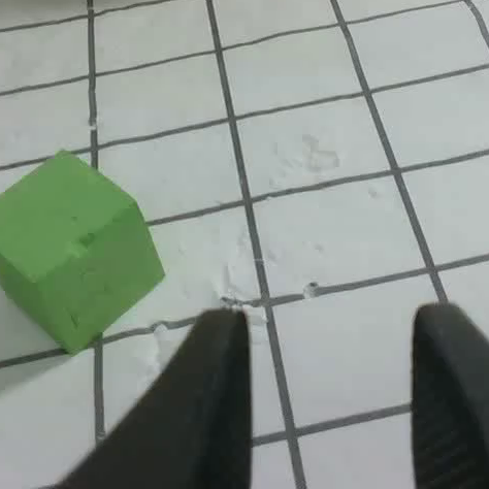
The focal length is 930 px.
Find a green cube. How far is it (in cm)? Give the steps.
Location: (60, 234)
Opposite edges: (16, 183), (125, 311)
Size in pixels = sqrt((125 - 16)**2 + (311 - 183)**2) = 168 px
Physical size ~ 4.7 cm
Distance from the camera = focal length * physical size / size in pixels = 930 * 4.7 / 168 = 26.0 cm
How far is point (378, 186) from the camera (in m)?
0.292
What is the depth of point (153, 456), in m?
0.081
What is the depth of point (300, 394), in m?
0.242
